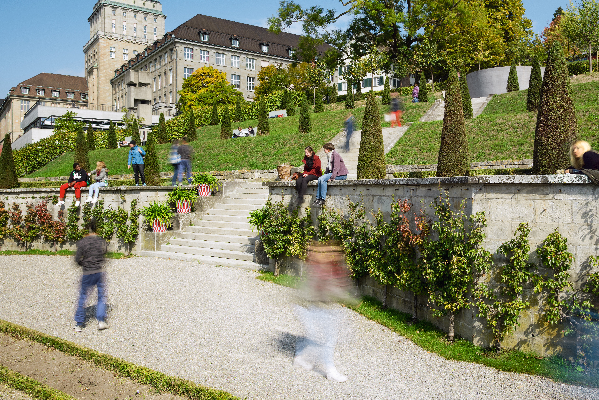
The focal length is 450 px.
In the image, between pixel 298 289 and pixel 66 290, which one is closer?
pixel 298 289

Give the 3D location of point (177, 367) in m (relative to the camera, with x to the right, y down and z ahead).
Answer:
(-1.48, 2.07, 5.86)

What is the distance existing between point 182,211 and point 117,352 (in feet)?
28.2

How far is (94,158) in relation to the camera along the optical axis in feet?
114

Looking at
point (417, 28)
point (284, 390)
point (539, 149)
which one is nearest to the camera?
point (284, 390)

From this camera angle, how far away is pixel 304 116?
2814cm

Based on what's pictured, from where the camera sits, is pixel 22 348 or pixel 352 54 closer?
pixel 22 348

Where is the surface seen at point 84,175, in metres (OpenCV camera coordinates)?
(-6.94, -0.83, 15.71)

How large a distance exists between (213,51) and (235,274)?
68.8 metres

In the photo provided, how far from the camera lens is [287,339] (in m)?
6.72

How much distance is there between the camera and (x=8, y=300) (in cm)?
977

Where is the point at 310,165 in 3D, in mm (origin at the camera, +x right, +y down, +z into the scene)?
(282, -797, 10188)

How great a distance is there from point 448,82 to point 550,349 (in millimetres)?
7360

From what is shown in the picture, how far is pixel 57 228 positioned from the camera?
16.0 meters

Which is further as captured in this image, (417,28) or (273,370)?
(417,28)

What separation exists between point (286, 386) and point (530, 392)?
2.72 m

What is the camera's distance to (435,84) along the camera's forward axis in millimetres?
40149

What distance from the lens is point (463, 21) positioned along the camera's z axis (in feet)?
115

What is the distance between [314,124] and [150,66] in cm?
5889

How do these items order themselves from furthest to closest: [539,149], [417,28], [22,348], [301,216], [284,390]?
[417,28], [301,216], [539,149], [22,348], [284,390]

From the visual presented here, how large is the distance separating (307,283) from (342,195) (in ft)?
13.0

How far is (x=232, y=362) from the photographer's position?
235 inches

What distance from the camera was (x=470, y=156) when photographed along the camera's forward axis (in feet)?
58.2
